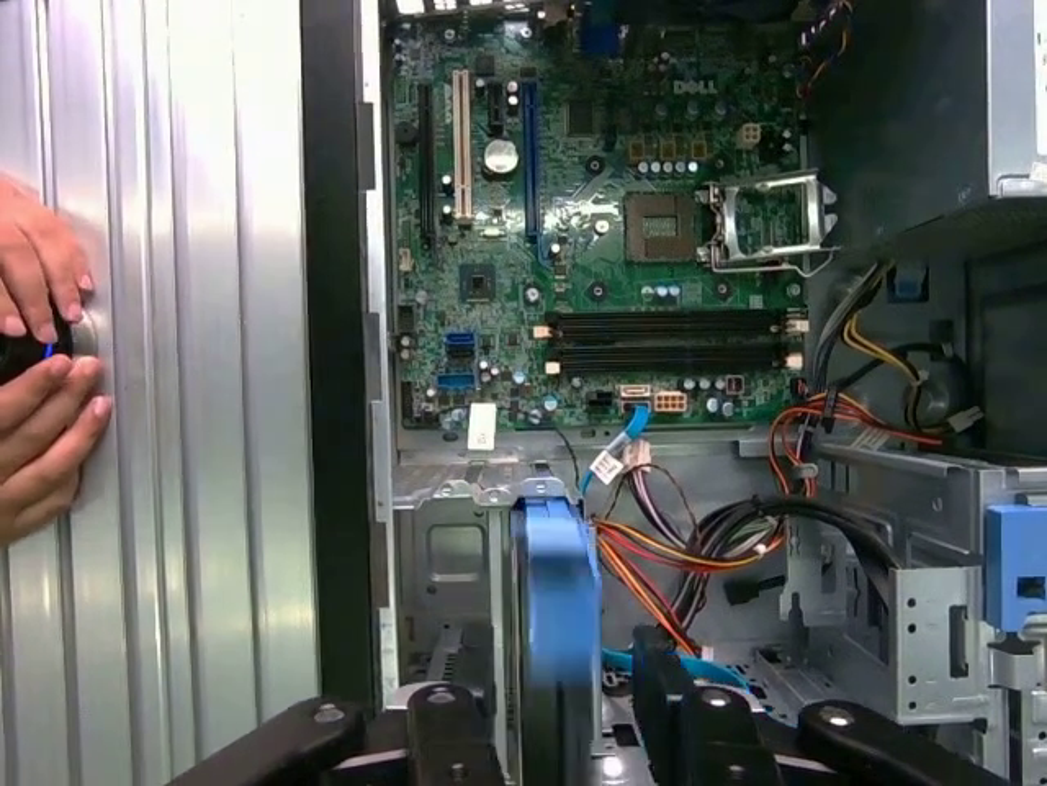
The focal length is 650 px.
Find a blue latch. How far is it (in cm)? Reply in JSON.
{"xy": [1013, 565], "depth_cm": 23.8}
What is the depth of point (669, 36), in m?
0.384
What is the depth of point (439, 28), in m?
0.380
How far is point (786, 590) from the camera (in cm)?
35.1
